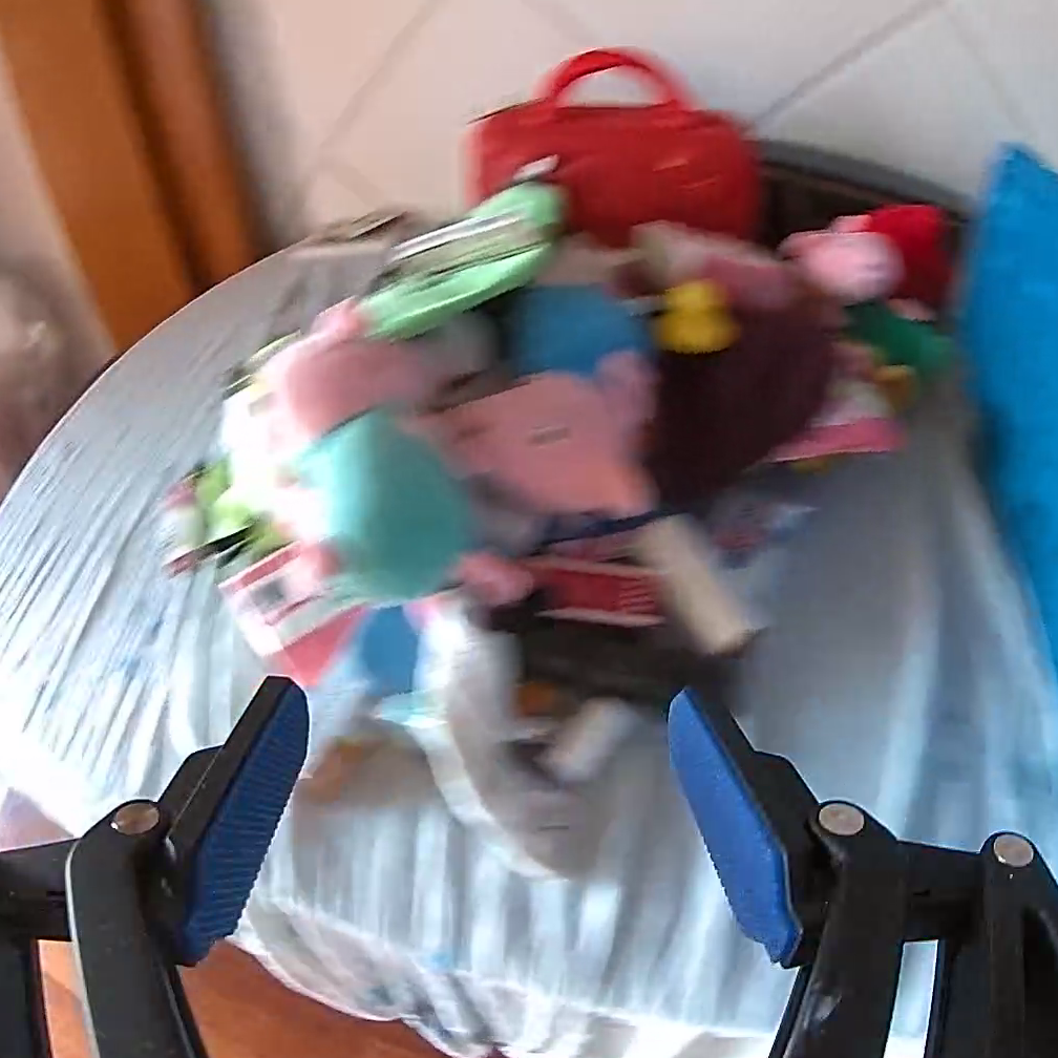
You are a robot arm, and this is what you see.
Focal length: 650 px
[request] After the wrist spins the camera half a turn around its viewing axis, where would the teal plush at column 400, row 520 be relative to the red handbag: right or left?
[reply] right
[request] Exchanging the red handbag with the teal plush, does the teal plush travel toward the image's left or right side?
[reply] right
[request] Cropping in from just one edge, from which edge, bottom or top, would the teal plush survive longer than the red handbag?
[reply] top
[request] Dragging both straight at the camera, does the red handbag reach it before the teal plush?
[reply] no
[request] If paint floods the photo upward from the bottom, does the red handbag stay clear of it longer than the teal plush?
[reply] yes
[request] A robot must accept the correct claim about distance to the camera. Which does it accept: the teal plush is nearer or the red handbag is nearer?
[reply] the teal plush is nearer
